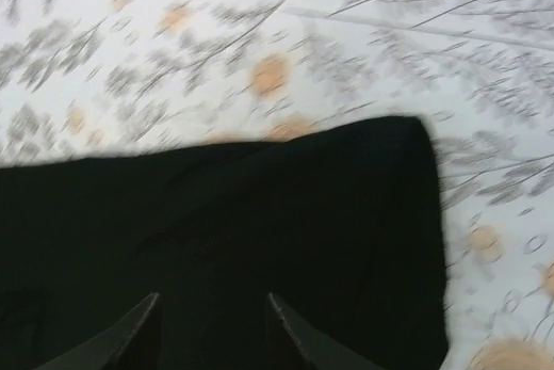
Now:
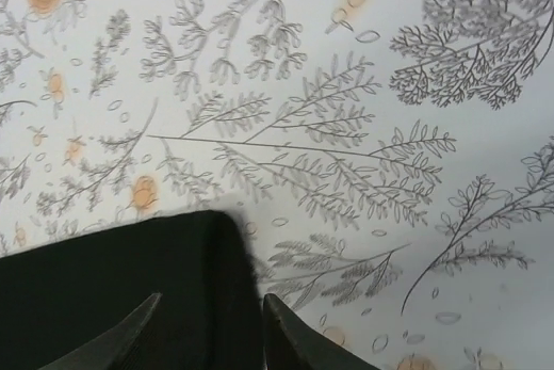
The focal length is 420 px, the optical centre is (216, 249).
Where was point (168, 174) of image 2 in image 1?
[304, 57]
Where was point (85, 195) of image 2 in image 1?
[182, 75]
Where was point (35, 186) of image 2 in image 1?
[108, 60]
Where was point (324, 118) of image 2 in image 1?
[515, 8]
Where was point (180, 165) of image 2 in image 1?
[322, 48]
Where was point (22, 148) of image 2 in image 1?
[93, 13]
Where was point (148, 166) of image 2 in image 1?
[279, 46]
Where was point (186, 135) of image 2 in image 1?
[338, 14]
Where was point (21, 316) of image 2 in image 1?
[65, 215]
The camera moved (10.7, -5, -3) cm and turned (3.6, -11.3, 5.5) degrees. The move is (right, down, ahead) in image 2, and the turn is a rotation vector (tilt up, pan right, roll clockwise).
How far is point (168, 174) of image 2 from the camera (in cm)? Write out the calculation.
Same point in image 1: (304, 57)
Lens distortion: small
Without the rotation = (304, 57) rotated by (-3.6, 11.3, -5.5) degrees = (373, 66)
Disparity in x = 373 − 168 = 205 px
Pixels from centre = 373 − 216 = 157 px
Depth = (focal length × move right − pixels from centre × move ahead) / disparity = (420 × 10.7 − 157 × (-3)) / 205 = (4494 − (-471)) / 205 = 4965 / 205 = 24.2 cm
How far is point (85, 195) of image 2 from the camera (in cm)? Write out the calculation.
Same point in image 1: (182, 75)
Lens distortion: small
Without the rotation = (182, 75) rotated by (-3.6, 11.3, -5.5) degrees = (250, 105)
Disparity in x = 250 − 85 = 165 px
Pixels from centre = 250 − 216 = 34 px
Depth = (focal length × move right − pixels from centre × move ahead) / disparity = (420 × 10.7 − 34 × (-3)) / 165 = (4494 − (-102)) / 165 = 4596 / 165 = 27.9 cm
